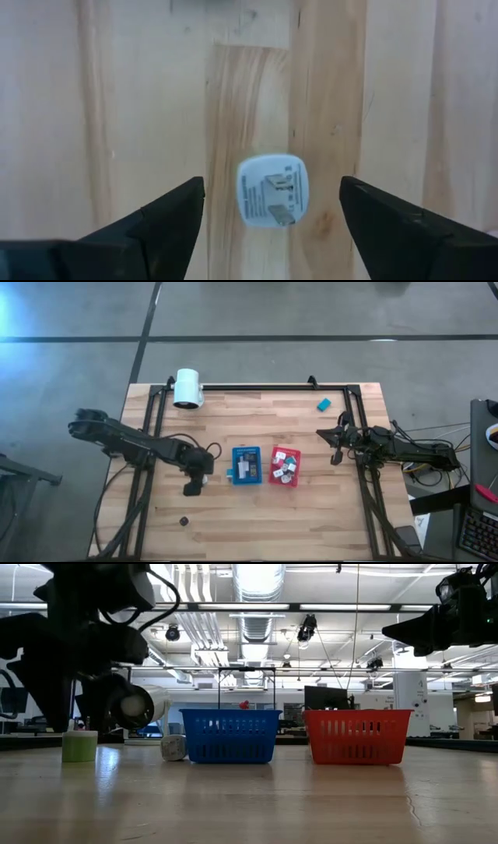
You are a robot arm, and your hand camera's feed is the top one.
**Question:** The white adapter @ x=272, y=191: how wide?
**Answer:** 3.0 cm

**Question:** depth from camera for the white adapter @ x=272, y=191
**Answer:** 10.3 cm

